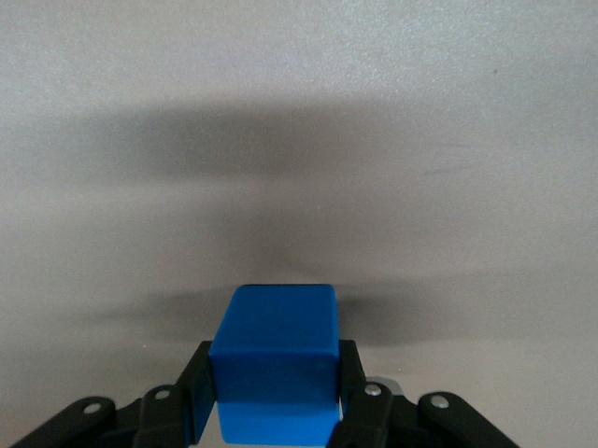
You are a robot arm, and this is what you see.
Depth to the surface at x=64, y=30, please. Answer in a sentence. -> From the viewpoint of this photo, the surface at x=64, y=30 is 14.2 cm away.
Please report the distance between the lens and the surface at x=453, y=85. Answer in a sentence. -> In this image, the depth of the surface at x=453, y=85 is roughly 13.9 cm.
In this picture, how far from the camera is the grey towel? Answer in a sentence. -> I'd need a view that shows the grey towel, and this one doesn't.
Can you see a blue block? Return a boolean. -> True
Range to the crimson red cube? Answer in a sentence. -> This image doesn't seem to have a crimson red cube in it.
